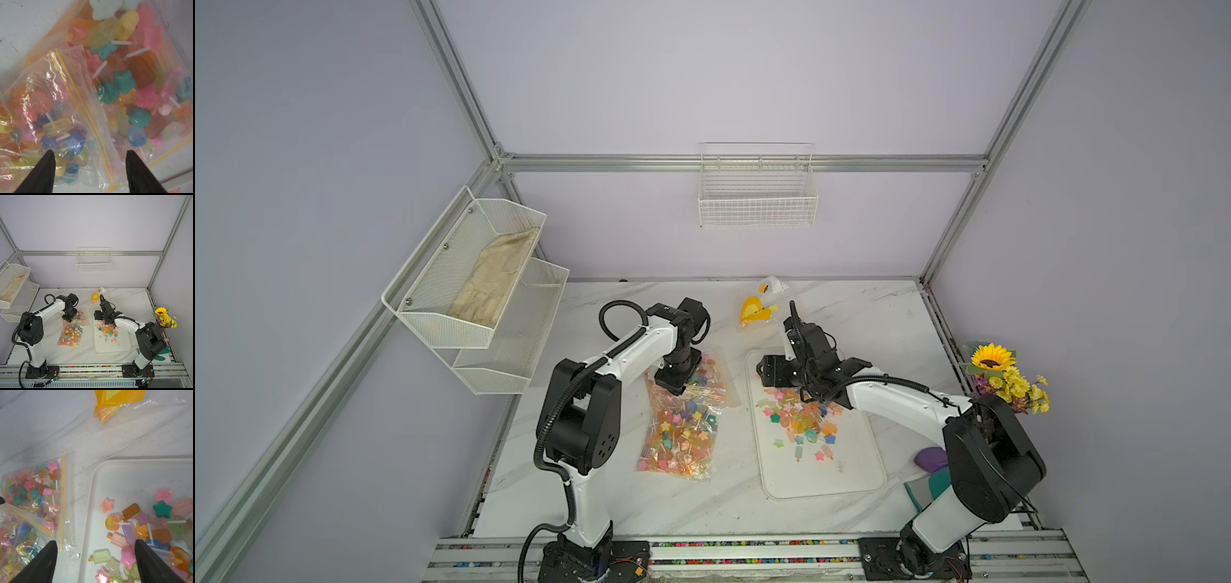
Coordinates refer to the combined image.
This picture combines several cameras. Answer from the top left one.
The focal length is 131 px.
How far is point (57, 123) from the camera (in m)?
0.14
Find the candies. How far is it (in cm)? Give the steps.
Location: (39, 99)
Opposite edges: (34, 91), (47, 112)
Size in the image = sqrt((47 - 34)^2 + (112 - 91)^2) = 25 px
Actual size: about 2.3 cm
Depth = focal length * actual size / size in the image = 131 * 2.3 / 25 = 12.1 cm
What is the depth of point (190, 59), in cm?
13.3
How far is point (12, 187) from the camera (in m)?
0.16
